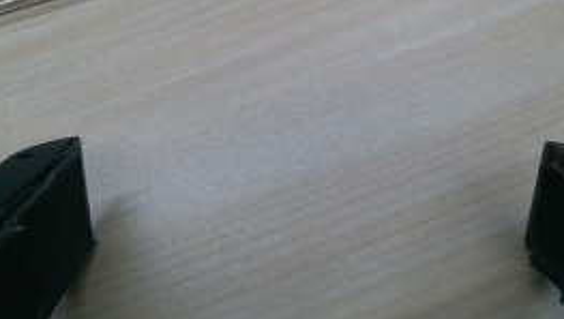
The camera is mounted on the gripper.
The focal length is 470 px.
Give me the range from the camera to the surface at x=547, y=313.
9.3cm.
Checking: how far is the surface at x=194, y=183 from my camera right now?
10.2cm, roughly.
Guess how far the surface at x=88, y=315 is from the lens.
Its depth is about 9.1cm.
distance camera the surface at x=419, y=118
I'd say 11.0cm.
